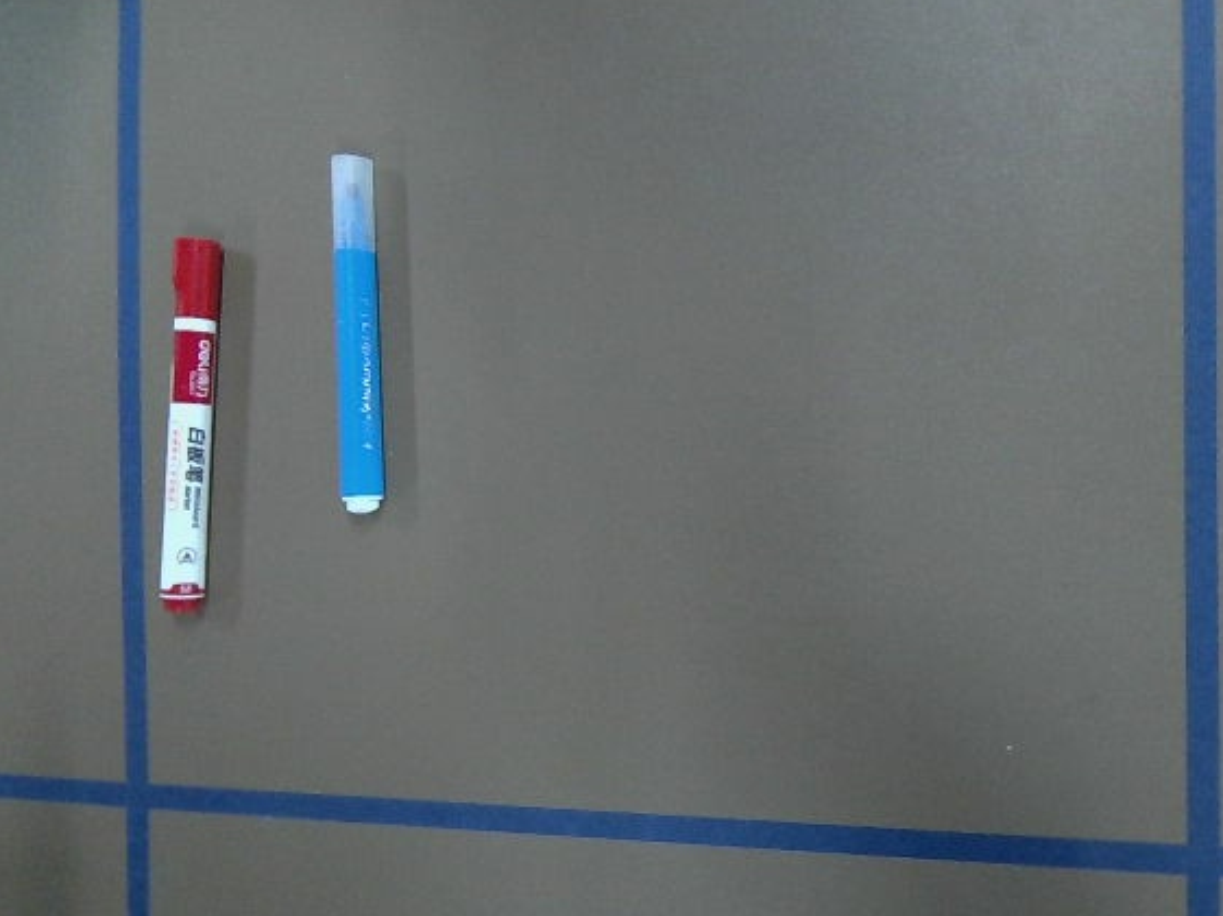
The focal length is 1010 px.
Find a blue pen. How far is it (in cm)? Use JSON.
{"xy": [354, 173], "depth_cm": 37.7}
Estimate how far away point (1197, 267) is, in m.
0.332
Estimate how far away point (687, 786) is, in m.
0.360
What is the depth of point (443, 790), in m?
0.377
